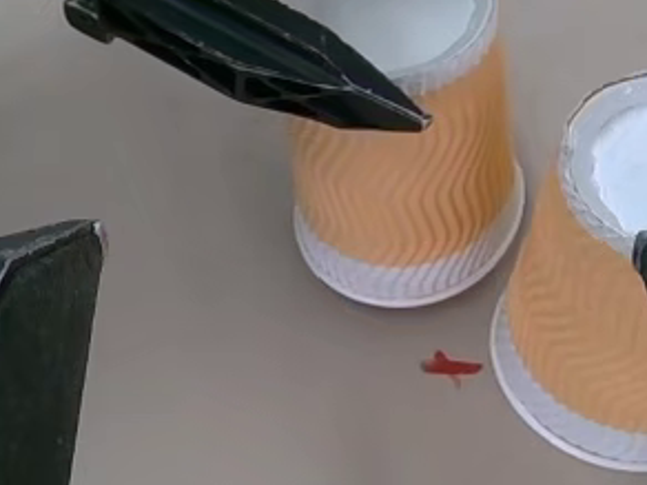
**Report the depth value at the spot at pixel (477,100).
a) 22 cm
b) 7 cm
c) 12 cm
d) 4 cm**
a

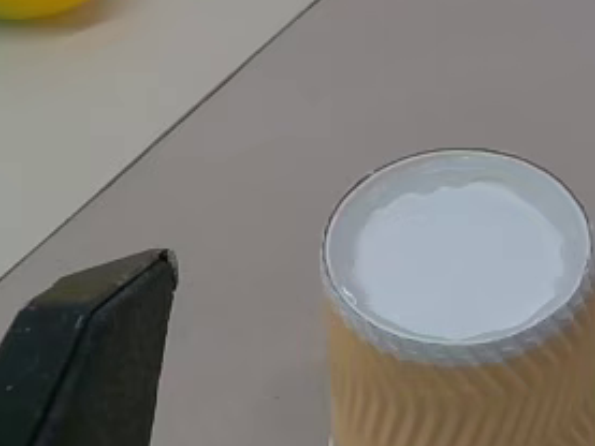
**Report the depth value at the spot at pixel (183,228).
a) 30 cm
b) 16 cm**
a

